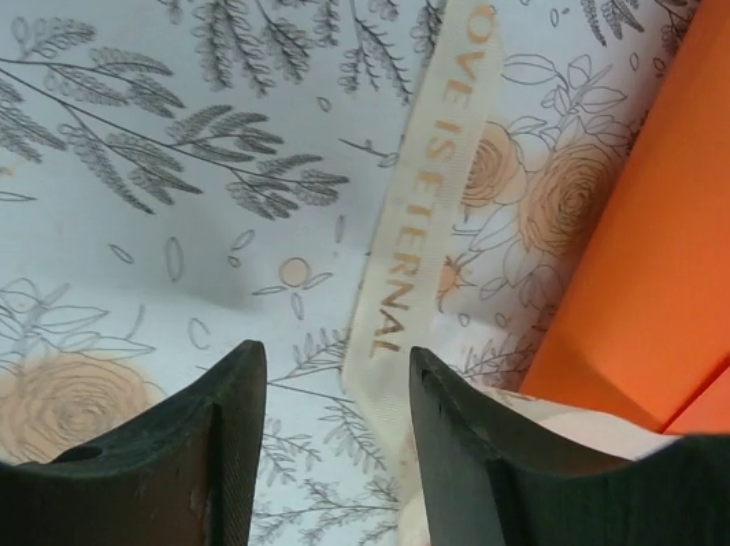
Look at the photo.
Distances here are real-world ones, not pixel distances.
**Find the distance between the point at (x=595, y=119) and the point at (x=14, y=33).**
It's about 16.5 centimeters.

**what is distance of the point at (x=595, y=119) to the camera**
Looks like 17.8 centimeters.

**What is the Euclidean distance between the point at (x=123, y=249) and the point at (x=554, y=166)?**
Somewhere around 13.5 centimeters.

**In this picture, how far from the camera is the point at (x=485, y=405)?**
9.7 centimeters, roughly.

